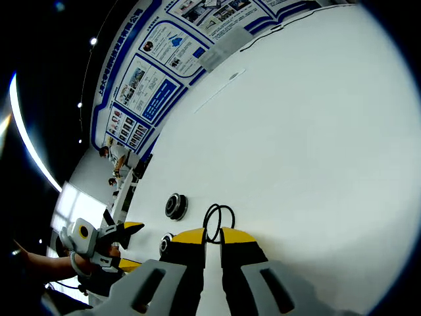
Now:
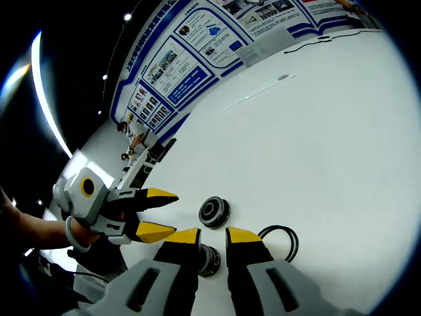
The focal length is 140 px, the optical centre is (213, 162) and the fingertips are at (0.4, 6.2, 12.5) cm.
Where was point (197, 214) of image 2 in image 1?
[164, 211]
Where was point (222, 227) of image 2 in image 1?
[183, 218]
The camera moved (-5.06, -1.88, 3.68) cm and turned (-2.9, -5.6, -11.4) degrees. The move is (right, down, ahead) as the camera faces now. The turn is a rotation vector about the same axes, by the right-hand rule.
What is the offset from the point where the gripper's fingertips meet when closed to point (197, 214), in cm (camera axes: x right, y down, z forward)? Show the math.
Same point in image 1: (164, 211)
Lens distortion: too large to triangulate
Depth by eye ≈ 21.7 cm
Right of the camera ≈ -2.6 cm
Down from the camera ≈ 8.5 cm
From the fingertips = (right, down, depth) − fingertips = (-2.6, 8.5, 21.7) − (0.4, 6.2, 12.5) = (-3.0, 2.3, 9.2) cm
If I closed now, would that point be between the fingertips? no
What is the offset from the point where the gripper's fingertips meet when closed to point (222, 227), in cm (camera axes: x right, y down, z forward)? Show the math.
Same point in image 1: (183, 218)
Lens distortion: too large to triangulate
Depth by eye ≈ 16.6 cm
Right of the camera ≈ 1.1 cm
Down from the camera ≈ 8.3 cm
From the fingertips = (right, down, depth) − fingertips = (1.1, 8.3, 16.6) − (0.4, 6.2, 12.5) = (0.7, 2.1, 4.1) cm
If I closed now, would that point be between the fingertips? no
